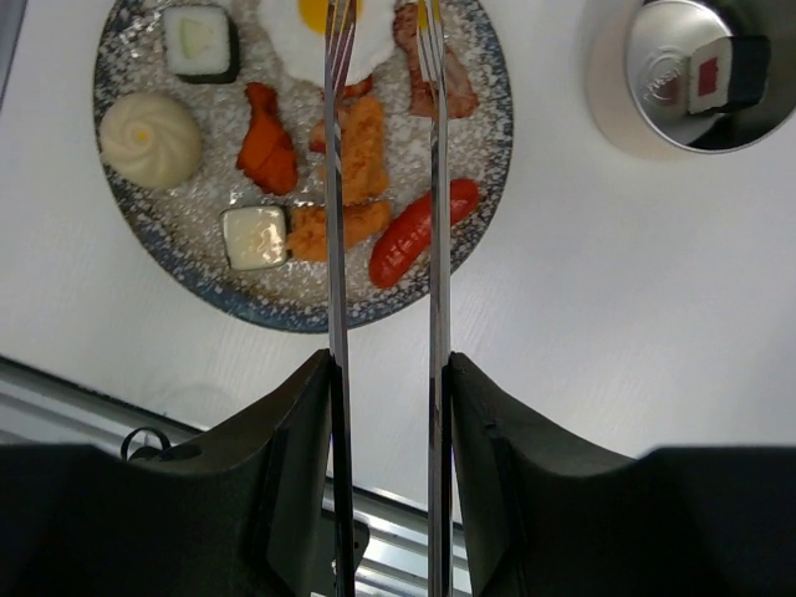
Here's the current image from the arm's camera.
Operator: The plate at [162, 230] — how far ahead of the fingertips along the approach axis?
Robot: 17.2 cm.
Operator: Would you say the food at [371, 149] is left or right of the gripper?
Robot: Left.
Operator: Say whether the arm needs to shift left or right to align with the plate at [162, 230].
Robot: Left.
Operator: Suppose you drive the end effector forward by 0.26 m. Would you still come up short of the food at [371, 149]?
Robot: No.
